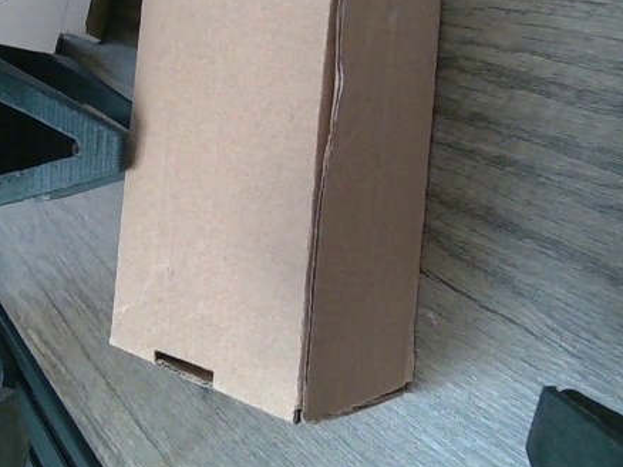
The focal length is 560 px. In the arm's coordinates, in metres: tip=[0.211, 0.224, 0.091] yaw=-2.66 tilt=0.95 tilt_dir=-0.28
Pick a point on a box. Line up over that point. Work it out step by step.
Box: pixel (273, 222)
Going straight down, the gripper lands at: (488, 382)
Gap right in the image ≈ -0.031 m
Gap up in the image ≈ 0.041 m
Image right, in the arm's axes = (cos(yaw), sin(yaw)) = (cos(-2.66), sin(-2.66)) = (-0.886, -0.463)
Image up, in the arm's axes = (-sin(yaw), cos(yaw)) = (0.463, -0.886)
Move = gap right × image right + gap up × image up = -0.031 × (-0.886, -0.463) + 0.041 × (0.463, -0.886) = (0.046, -0.022) m
Goal = tip + move = (0.211, 0.224) + (0.046, -0.022) = (0.257, 0.202) m
Distance to move = √(0.046² + (-0.022)²) = 0.051 m
Lined up to begin with (within 0.02 m)? 0.051 ≥ 0.02, so no
